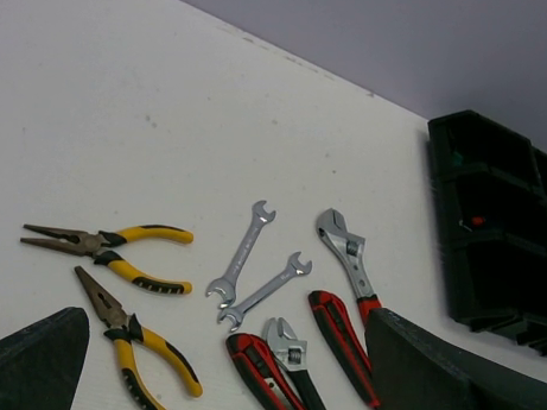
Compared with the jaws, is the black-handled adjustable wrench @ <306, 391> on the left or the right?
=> Right.
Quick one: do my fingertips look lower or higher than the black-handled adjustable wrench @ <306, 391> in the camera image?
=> Higher.
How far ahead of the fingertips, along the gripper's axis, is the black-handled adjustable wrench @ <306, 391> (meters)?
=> 0.121 m.
